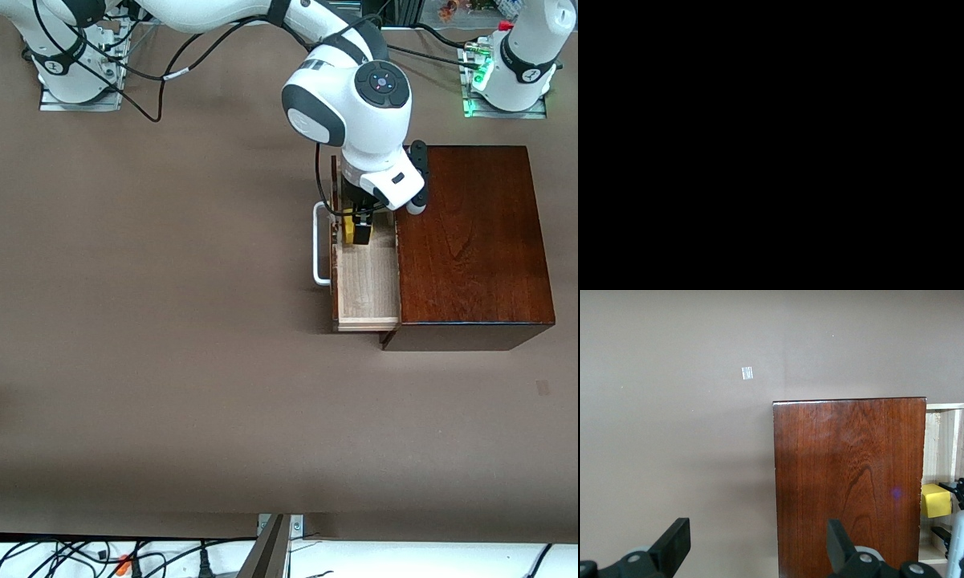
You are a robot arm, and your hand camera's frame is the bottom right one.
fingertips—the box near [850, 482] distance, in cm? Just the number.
27.3
